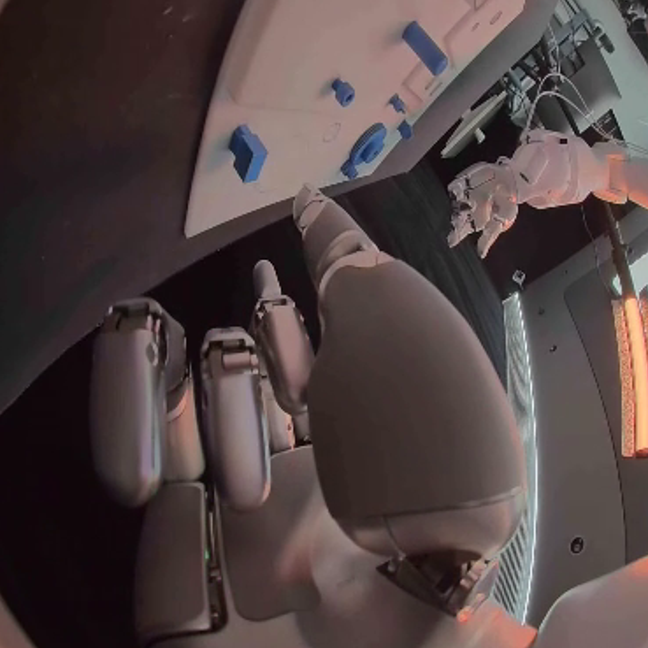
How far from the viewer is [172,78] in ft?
0.247

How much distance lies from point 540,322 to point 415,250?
1.781 metres

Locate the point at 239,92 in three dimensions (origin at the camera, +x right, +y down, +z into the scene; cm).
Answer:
(-4.4, -9.3, 9.3)

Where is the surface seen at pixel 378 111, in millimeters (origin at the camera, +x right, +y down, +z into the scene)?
(64, -204, 233)

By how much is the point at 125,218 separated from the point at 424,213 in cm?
178.3

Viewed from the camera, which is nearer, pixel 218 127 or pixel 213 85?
pixel 213 85

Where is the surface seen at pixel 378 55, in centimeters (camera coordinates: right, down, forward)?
(4.0, -16.1, 12.9)

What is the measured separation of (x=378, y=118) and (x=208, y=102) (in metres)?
0.226

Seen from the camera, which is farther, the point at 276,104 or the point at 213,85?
the point at 276,104

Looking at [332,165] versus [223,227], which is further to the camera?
[332,165]

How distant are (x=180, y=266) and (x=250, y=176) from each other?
0.127 m

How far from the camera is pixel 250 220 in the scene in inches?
10.20

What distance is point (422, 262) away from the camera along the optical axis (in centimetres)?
121.4

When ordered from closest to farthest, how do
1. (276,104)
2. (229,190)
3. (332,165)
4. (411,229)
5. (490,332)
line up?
(276,104) < (229,190) < (332,165) < (411,229) < (490,332)

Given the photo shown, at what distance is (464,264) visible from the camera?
1.826 meters

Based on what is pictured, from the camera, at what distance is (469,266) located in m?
1.929

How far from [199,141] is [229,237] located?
0.456 ft

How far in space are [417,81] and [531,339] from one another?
2.444 m

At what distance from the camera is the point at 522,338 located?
185.8 centimetres

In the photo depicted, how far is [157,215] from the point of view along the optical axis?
0.138m

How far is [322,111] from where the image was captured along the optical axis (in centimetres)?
15.1

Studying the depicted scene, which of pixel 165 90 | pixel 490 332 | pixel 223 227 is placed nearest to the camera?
pixel 165 90

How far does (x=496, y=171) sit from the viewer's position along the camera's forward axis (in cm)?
28.1
